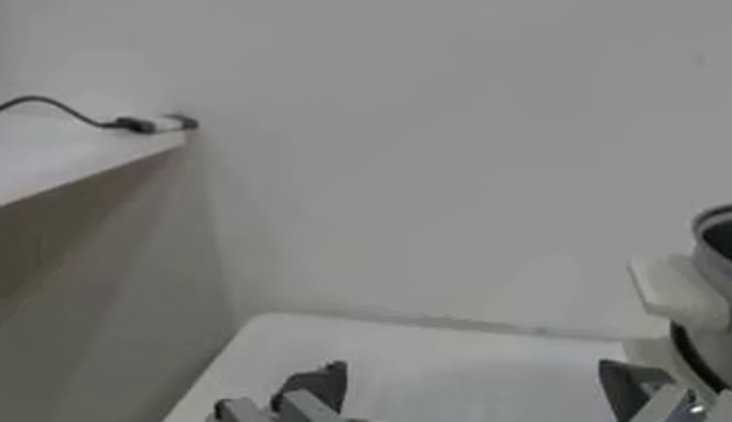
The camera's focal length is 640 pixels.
lens-to-pixel <457, 343> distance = 28.2 in
range to pixel <79, 369> = 35.7 in
measured depth of pixel <488, 43> = 26.8 in
nearer item, pixel <18, 139> vs pixel <717, 315> = Pixel <717, 315>
farther from viewpoint pixel <576, 395> vs pixel <91, 315> = Pixel <91, 315>
